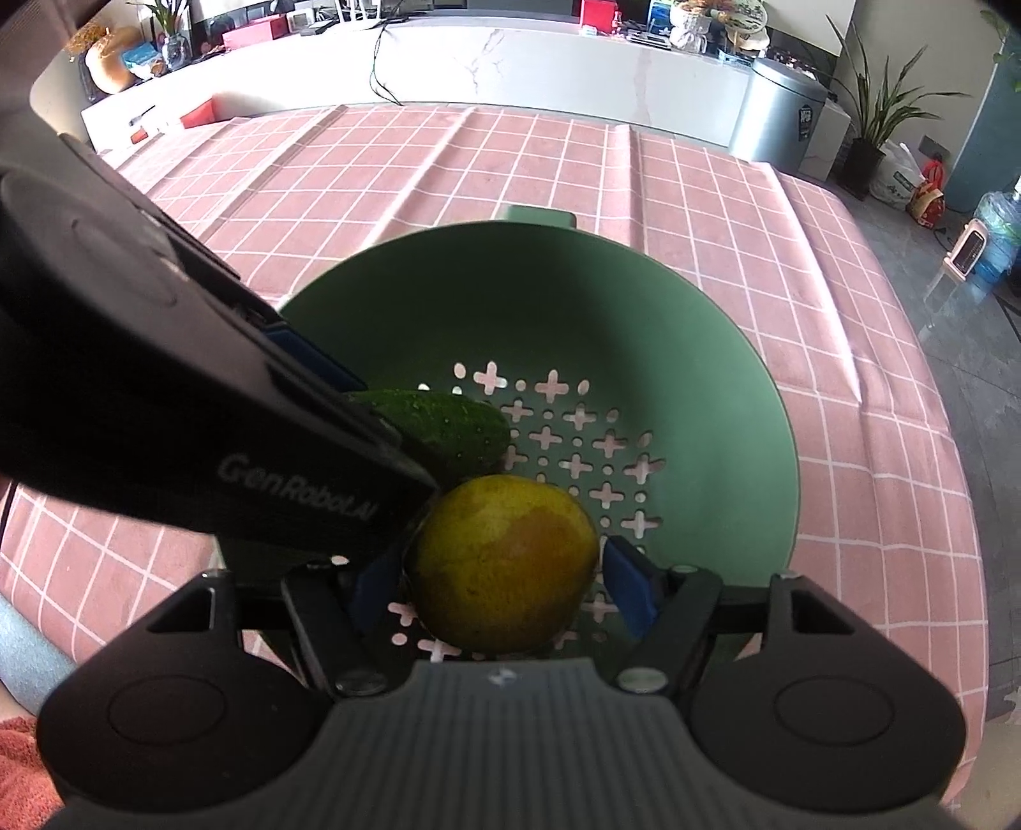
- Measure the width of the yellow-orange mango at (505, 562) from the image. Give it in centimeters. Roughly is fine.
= 5
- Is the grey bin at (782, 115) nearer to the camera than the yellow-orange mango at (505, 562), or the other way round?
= yellow-orange mango
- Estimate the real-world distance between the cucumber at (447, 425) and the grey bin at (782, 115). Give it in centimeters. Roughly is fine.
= 148
